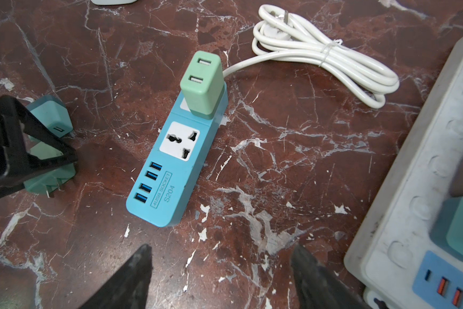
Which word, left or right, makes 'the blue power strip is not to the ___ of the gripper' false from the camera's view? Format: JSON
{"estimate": "left"}

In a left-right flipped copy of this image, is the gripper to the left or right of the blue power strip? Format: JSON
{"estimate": "left"}

